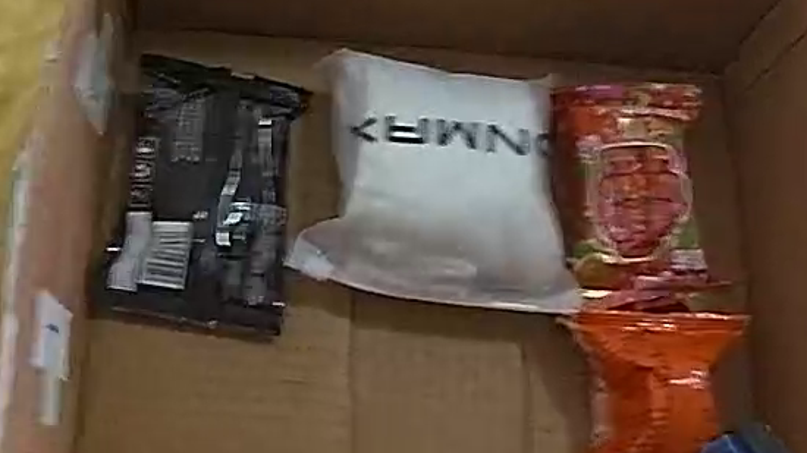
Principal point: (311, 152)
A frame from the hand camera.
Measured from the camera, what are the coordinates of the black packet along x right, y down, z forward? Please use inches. (-2.2, 1.2, 15.5)
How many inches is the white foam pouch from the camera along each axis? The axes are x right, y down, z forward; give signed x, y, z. (2.0, -0.1, 14.9)
